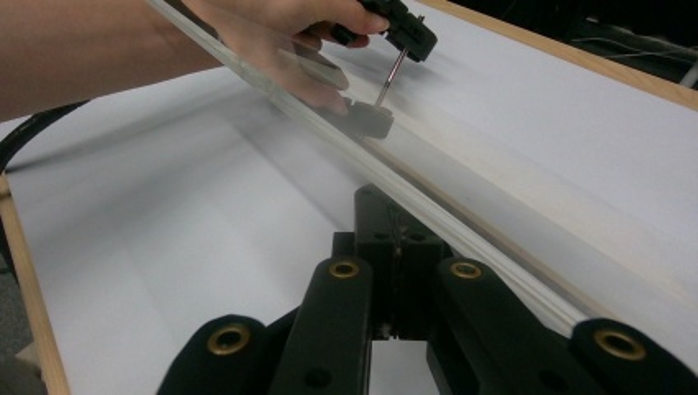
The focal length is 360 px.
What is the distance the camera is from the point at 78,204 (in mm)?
260

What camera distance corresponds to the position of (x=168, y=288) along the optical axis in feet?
0.706

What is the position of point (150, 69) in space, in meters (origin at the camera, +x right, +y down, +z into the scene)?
(-0.131, -0.084, 0.235)

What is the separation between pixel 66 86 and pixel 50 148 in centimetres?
12.3

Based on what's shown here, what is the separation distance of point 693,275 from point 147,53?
1.206 ft

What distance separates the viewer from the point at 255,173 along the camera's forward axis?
0.280 meters

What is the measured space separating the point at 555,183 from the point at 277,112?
242 mm

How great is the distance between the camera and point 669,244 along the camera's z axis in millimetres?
232

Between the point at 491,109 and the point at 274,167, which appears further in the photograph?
the point at 491,109

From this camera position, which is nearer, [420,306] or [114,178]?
[420,306]

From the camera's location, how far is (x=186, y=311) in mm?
205

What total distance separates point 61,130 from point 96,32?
0.160 m

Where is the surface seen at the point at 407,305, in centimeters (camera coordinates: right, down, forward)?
(1.4, 2.5, 8.2)

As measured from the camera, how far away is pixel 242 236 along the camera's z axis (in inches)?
9.47

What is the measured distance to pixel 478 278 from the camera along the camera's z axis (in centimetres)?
7.0

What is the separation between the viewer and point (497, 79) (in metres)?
0.368

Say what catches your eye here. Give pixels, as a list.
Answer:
- clear acrylic plate (428, 204)

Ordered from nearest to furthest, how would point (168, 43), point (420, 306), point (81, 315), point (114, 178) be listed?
point (420, 306) < point (81, 315) < point (168, 43) < point (114, 178)
